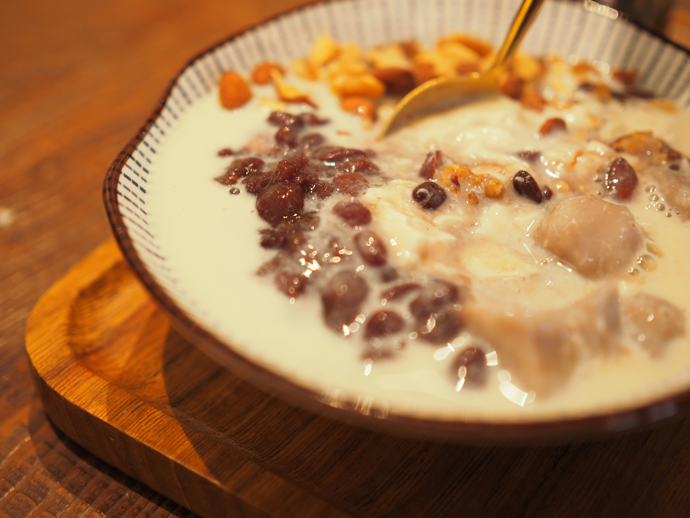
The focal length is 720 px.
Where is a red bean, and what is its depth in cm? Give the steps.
Pixel: (343, 297)
Edge pixels: (332, 326), (353, 271)
Apparent size = sqrt((353 - 332)**2 + (326 - 271)**2) = 59 px
Physical size ~ 1.1 cm
Distance = focal length * physical size / apparent size = 720 * 1.1 / 59 = 13.4 cm
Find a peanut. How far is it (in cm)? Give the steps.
Pixel: (357, 85)
Edge pixels: (330, 83), (385, 88)
Apparent size = sqrt((385 - 330)**2 + (88 - 83)**2) = 55 px
Physical size ~ 1.5 cm
Distance = focal length * physical size / apparent size = 720 * 1.5 / 55 = 19.6 cm
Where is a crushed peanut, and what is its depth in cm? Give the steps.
Pixel: (289, 90)
Edge pixels: (270, 72), (317, 107)
Apparent size = sqrt((317 - 270)**2 + (107 - 72)**2) = 59 px
Physical size ~ 1.6 cm
Distance = focal length * physical size / apparent size = 720 * 1.6 / 59 = 19.5 cm
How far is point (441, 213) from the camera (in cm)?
16.0
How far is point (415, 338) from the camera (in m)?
0.14
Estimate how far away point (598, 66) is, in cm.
22.0
